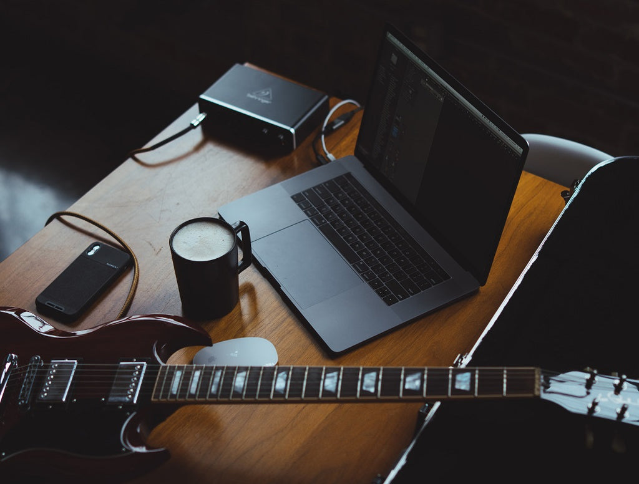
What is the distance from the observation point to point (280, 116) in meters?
1.30

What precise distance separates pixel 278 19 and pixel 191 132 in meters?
1.09

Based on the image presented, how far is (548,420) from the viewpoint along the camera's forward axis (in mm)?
796

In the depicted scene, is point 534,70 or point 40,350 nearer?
point 40,350

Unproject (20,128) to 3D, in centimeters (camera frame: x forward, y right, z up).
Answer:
(251, -119, 45)

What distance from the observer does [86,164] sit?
7.77 ft

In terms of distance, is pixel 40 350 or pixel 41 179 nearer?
pixel 40 350

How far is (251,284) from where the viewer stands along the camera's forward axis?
1062mm

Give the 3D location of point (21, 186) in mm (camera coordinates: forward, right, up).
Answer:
(2287, -1082, 203)

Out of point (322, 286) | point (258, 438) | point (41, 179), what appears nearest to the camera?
point (258, 438)

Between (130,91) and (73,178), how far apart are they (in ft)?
1.81

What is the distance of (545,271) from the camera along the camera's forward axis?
38.8 inches

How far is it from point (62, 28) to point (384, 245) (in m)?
2.32

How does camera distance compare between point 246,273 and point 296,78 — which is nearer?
point 246,273

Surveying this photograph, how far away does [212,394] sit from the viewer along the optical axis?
82cm

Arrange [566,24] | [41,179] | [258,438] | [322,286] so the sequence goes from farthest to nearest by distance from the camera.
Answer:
[41,179] → [566,24] → [322,286] → [258,438]

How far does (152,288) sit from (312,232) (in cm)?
29

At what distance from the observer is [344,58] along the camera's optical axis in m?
2.23

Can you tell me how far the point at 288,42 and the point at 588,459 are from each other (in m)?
1.89

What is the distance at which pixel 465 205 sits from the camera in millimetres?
1008

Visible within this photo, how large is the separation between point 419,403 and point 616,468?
0.26 m

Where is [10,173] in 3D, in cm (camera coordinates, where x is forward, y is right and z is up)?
(233, -115, 25)

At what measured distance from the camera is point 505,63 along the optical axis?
6.36 ft
